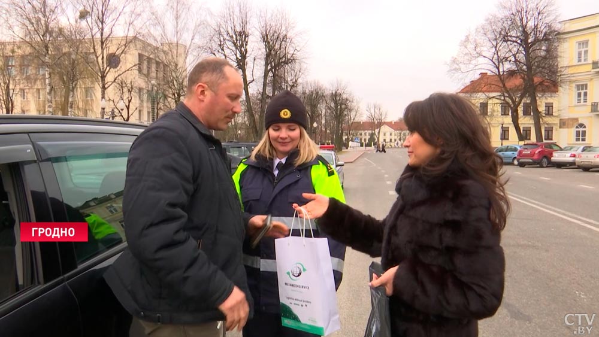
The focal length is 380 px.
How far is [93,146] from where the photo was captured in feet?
6.96

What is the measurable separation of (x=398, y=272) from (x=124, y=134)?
1843 mm

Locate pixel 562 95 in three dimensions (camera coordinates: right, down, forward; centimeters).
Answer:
(3169, -880, 4603)

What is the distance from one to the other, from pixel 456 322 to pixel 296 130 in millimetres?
1428

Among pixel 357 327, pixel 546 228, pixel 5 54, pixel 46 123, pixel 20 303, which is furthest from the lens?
pixel 5 54

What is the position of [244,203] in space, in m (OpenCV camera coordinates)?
(-0.35, 0.22, 2.39)

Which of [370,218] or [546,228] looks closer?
[370,218]

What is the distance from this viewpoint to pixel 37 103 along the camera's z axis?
29.7 metres

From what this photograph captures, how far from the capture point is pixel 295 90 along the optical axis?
38.0 metres

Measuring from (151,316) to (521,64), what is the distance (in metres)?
42.2

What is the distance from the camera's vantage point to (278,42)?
102 feet

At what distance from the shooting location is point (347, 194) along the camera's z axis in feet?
43.2

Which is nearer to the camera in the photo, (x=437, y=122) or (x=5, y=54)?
(x=437, y=122)

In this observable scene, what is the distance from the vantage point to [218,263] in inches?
64.7

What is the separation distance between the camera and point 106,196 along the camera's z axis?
2.26 meters

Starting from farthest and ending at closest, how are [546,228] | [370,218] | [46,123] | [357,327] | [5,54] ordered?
[5,54], [546,228], [357,327], [370,218], [46,123]

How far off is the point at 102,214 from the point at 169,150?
89 centimetres

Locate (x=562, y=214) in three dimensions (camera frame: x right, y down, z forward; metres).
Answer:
(6.25, 1.10, 9.09)

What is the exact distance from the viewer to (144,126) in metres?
2.85

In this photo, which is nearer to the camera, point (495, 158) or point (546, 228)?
point (495, 158)

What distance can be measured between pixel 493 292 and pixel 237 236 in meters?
1.09

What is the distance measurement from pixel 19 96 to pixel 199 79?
45.8m

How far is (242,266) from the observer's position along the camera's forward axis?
5.85 feet
